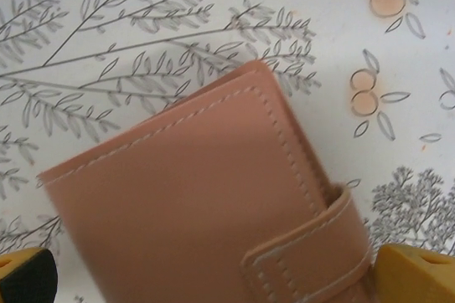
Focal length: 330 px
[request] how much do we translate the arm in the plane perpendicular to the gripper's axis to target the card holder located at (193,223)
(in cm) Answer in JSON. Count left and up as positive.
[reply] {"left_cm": 0.5, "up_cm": 1.4}
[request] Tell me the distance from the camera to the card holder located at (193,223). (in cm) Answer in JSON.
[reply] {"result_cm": 8.7}
